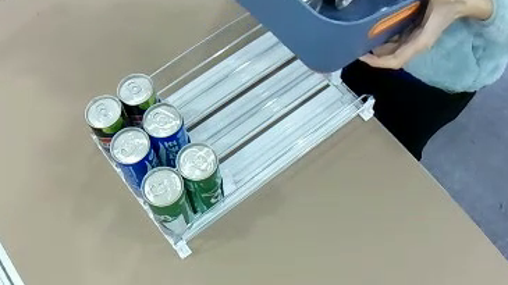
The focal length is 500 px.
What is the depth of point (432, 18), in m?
0.52
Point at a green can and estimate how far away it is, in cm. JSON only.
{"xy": [198, 161], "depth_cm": 61.1}
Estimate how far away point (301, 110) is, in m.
0.78
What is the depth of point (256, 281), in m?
0.69
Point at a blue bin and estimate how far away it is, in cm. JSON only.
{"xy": [329, 39], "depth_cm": 51.3}
